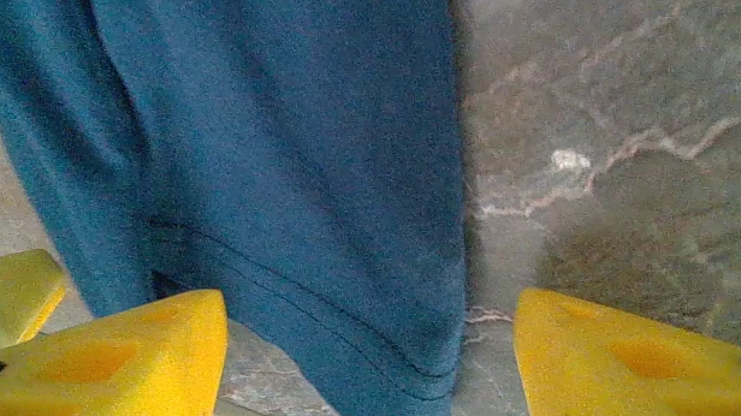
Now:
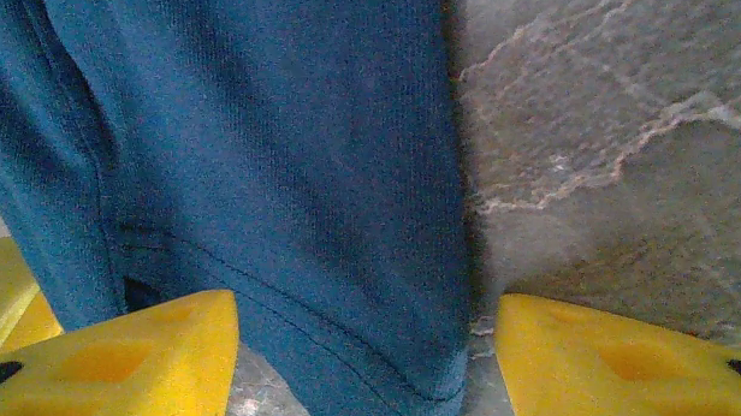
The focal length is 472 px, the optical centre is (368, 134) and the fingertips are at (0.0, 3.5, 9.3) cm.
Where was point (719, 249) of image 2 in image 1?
[667, 251]
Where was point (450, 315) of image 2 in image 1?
[447, 304]
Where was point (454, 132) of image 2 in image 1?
[458, 147]
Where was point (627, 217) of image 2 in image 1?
[596, 223]
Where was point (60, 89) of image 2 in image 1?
[105, 97]
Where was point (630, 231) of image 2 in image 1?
[598, 235]
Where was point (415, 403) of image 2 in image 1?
[415, 379]
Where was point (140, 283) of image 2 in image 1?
[161, 273]
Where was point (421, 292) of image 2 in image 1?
[425, 283]
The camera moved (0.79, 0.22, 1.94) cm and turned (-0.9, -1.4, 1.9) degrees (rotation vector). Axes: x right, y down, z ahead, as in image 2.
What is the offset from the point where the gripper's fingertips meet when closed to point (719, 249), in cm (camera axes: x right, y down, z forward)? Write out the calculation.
Match in image 1: (667, 251)
Lens distortion: small
Corrected for the turn = (667, 251) rotated by (0.9, 1.4, -1.9) degrees = (686, 235)
Shift in x = 686 - 719 = -33 px
Pixels from centre = 686 - 368 = 318 px
Depth = (focal length × move right - pixels from centre × move ahead) / shift = (472 × 0.79 - 318 × 1.94) / (-33) = (372.88 - 616.92) / (-33) = -244.04 / (-33) = 7.4 cm
Right of the camera = (x - centre x) × depth / focal length = (719 - 368) × 7.4 / 472 = 5.5 cm
Down from the camera = (y - centre y) × depth / focal length = (249 - 134) × 7.4 / 472 = 1.8 cm
From the fingertips = (right, down, depth) - fingertips = (5.5, 1.8, 7.4) - (0.0, 3.5, 9.3) = (5.5, -1.7, -1.9) cm
Would the fingertips close on that exact spot? no
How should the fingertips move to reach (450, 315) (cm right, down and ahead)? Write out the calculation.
Match in image 1: (447, 304)
Lens distortion: small
Corrected for the turn = (447, 304) rotated by (0.9, 1.4, -1.9) degrees = (464, 294)
Shift in y = 294 - 315 = -21 px
Pixels from centre = 294 - 134 = 160 px
Depth = (focal length × move down - pixels from centre × move ahead) / shift = (472 × 0.22 - 160 × 1.94) / (-21) = (103.84 - 310.4) / (-21) = -206.56 / (-21) = 9.8 cm
Right of the camera = (x - centre x) × depth / focal length = (450 - 368) × 9.8 / 472 = 1.7 cm
Down from the camera = (y - centre y) × depth / focal length = (315 - 134) × 9.8 / 472 = 3.8 cm
From the fingertips = (right, down, depth) - fingertips = (1.7, 3.8, 9.8) - (0.0, 3.5, 9.3) = (1.7, 0.3, 0.5) cm
Would the fingertips close on that exact spot? yes
